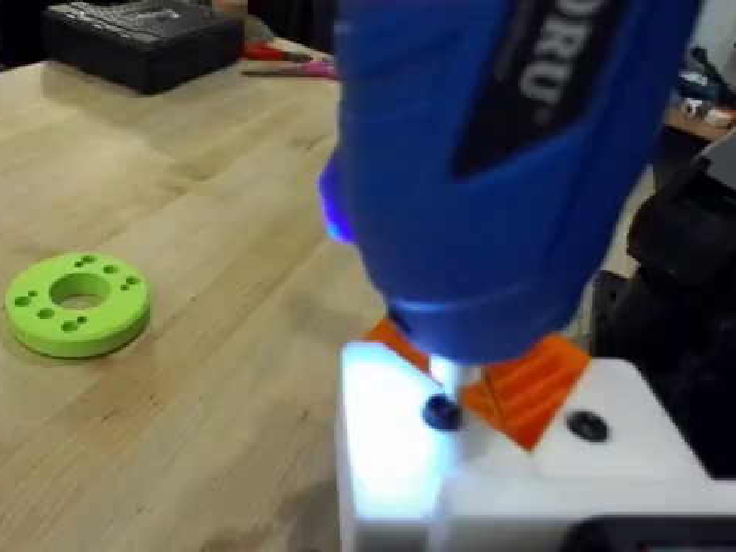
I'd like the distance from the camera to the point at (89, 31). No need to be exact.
The z-distance from the camera to the point at (89, 31) is 0.64 metres.
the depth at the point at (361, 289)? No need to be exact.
Along the camera's viewing axis, the point at (361, 289) is 0.47 metres out.
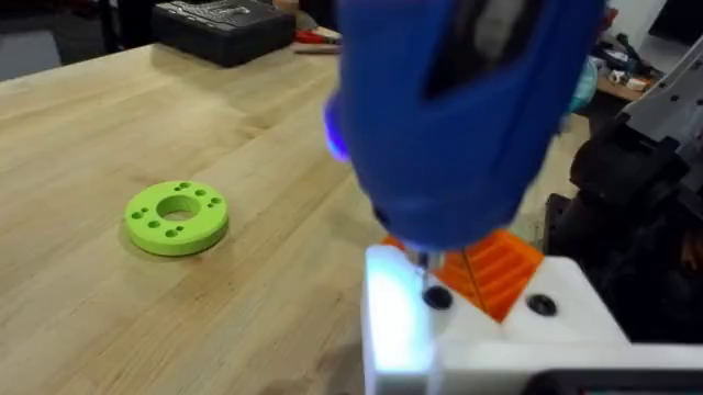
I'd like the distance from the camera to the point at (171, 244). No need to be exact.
The z-distance from the camera to the point at (171, 244) is 0.34 metres.
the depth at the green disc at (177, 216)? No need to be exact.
Along the camera's viewing axis, the green disc at (177, 216) is 0.39 metres out.
